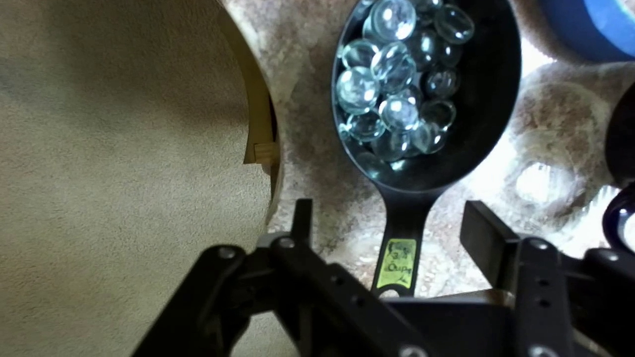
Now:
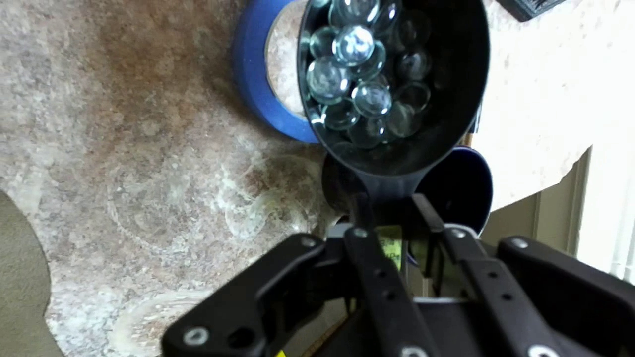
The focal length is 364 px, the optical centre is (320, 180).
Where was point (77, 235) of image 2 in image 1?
[318, 138]
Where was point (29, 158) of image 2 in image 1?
[295, 34]
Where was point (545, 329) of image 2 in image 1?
on the gripper
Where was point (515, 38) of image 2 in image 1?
out of view
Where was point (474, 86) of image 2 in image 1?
moved
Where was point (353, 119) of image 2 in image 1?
moved
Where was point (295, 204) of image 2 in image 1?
[564, 156]
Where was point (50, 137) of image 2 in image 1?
[320, 11]
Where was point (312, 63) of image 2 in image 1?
moved
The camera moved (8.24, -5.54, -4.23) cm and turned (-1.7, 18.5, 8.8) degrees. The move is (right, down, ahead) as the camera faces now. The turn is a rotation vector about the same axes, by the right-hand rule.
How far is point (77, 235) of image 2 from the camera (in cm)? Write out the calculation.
In image 1: (318, 138)
Lens distortion: small
With the camera's turn undone = (318, 138) rotated by (1.7, -18.5, -8.8) degrees = (188, 134)
Shift in x = 188 - 77 = 111 px
Pixels from centre = 188 - 320 = -132 px
Depth = (focal length * move right - pixels from centre * move ahead) / shift = (364 * 8.24 - (-132) * (-4.23)) / 111 = (2999.36 - 558.36) / 111 = 2441 / 111 = 22.0 cm
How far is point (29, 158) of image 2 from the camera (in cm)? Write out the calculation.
In image 1: (295, 34)
Lens distortion: small
With the camera's turn undone = (295, 34) rotated by (1.7, -18.5, -8.8) degrees = (143, 23)
Shift in y = 23 - 158 = -135 px
Pixels from centre = 23 - 180 = -157 px
Depth = (focal length * move down - pixels from centre * move ahead) / shift = (364 * (-5.54) - (-157) * (-4.23)) / (-135) = (-2016.56 - 664.11) / (-135) = -2680.67 / (-135) = 19.9 cm
